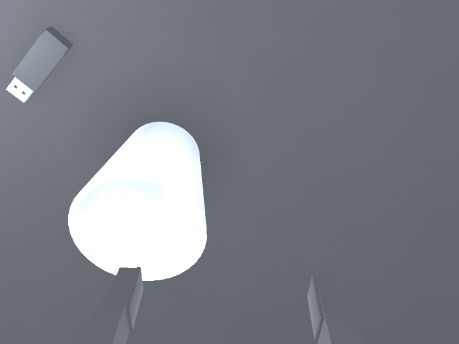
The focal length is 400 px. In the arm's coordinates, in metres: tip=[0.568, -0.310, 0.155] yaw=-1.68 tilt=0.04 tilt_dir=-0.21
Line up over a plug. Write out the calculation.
Plug: at (39, 64)
Going straight down, the gripper lands at: (232, 120)
Gap right in the picture ≈ -0.109 m
Gap up in the picture ≈ 0.033 m
Picture right, in the arm's axes = (cos(yaw), sin(yaw)) = (cos(-1.68), sin(-1.68)) = (-0.109, -0.994)
Picture up, in the arm's axes = (-sin(yaw), cos(yaw)) = (0.994, -0.109)
Move = gap right * picture right + gap up * picture up = -0.109 * (-0.109, -0.994) + 0.033 * (0.994, -0.109) = (0.045, 0.105) m
Target = tip + move = (0.568, -0.310) + (0.045, 0.105) = (0.613, -0.205) m
Distance to move = sqrt(0.045^2 + 0.105^2) = 0.114 m
Lined up before the move (within 0.02 m)? 0.114 >= 0.02, so no
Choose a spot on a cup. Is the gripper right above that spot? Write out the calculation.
Cup: at (144, 207)
Going straight down, the gripper lands at: (232, 120)
Gap right in the picture ≈ -0.053 m
Gap up in the picture ≈ -0.050 m
Picture right, in the arm's axes = (cos(yaw), sin(yaw)) = (cos(-1.68), sin(-1.68)) = (-0.109, -0.994)
Picture up, in the arm's axes = (-sin(yaw), cos(yaw)) = (0.994, -0.109)
Move = gap right * picture right + gap up * picture up = -0.053 * (-0.109, -0.994) + (-0.050) * (0.994, -0.109) = (-0.044, 0.058) m
Target = tip + move = (0.568, -0.310) + (-0.044, 0.058) = (0.524, -0.252) m
Distance to move = sqrt((-0.044)^2 + 0.058^2) = 0.073 m
Lined up (within 0.02 m)? 0.073 >= 0.02, so no
